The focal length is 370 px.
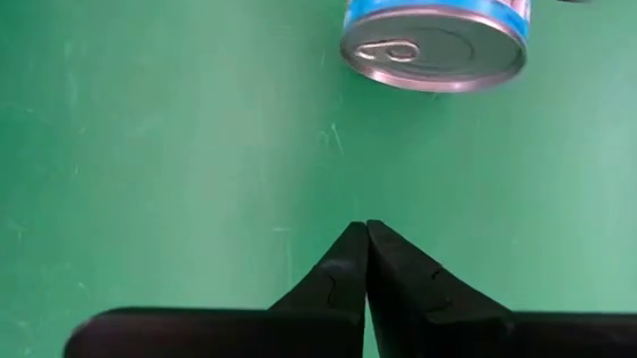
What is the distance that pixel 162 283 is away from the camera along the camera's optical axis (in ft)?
0.696

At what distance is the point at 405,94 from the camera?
21.8 centimetres

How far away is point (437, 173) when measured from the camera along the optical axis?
0.717 ft

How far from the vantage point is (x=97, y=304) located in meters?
0.211

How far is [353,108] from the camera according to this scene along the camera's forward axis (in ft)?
0.711

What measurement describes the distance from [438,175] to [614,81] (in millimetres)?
129

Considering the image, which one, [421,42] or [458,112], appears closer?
[421,42]

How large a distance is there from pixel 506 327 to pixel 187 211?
7.90 inches

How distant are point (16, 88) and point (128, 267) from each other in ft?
0.387

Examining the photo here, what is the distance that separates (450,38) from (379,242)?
96mm

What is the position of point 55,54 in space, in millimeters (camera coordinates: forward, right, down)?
(210, -148, -71)

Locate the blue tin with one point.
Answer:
(436,21)

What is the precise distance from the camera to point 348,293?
0.209 feet

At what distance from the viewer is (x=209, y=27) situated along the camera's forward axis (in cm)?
21.4

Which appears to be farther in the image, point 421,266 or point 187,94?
point 187,94

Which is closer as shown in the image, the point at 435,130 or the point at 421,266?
the point at 421,266

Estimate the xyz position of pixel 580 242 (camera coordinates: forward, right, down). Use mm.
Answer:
(223, 163, 39)

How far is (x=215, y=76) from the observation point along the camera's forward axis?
21.4cm
